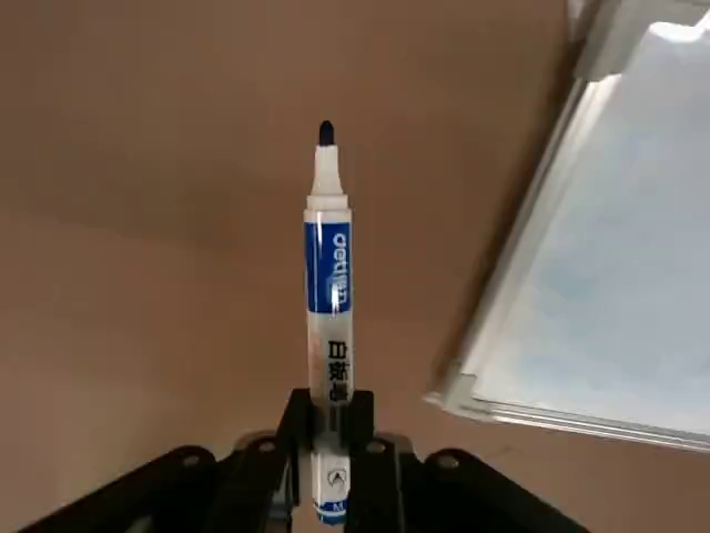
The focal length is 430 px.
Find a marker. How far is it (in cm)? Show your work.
Pixel: (326, 215)
Opposite edges: (307, 323), (350, 322)
Apparent span = sqrt((350 - 307)^2 + (323 - 322)^2) = 43 px
Actual span ≈ 1.3 cm
Distance from the camera = focal length * actual span / apparent span = 430 * 1.3 / 43 = 13.0 cm
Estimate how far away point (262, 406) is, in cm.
37.1
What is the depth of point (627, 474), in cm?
39.9
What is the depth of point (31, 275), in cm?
30.9
